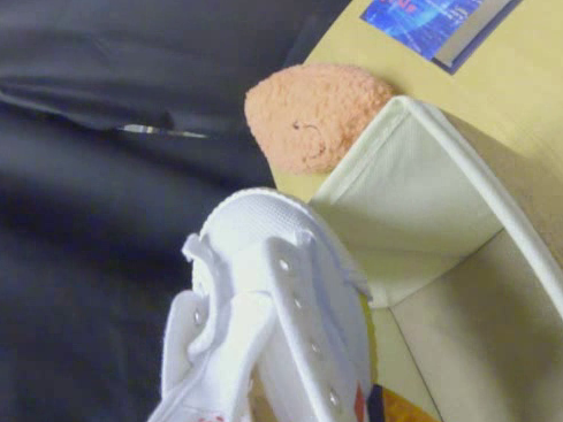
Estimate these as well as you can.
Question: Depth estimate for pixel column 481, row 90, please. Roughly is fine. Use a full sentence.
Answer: The estimated depth of pixel column 481, row 90 from the camera is 11 in.

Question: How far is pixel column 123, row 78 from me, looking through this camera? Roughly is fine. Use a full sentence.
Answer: From the lens, pixel column 123, row 78 is about 24 in away.

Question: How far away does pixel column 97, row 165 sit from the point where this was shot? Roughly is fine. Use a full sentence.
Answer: The photo places pixel column 97, row 165 at a depth of 23 in.

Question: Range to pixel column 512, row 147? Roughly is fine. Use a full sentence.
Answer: Pixel column 512, row 147 has a depth from the camera of 10 in.

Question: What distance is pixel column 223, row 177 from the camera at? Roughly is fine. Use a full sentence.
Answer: The photo places pixel column 223, row 177 at a depth of 28 in.

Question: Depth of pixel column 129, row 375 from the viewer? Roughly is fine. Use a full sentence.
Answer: From the viewpoint of this photo, pixel column 129, row 375 is 16 in away.

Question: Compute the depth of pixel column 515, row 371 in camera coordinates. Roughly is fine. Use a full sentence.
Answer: Pixel column 515, row 371 sits 8 in from the camera.

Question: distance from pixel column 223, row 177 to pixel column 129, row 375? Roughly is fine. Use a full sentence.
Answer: distance from pixel column 223, row 177 to pixel column 129, row 375 is roughly 17 in

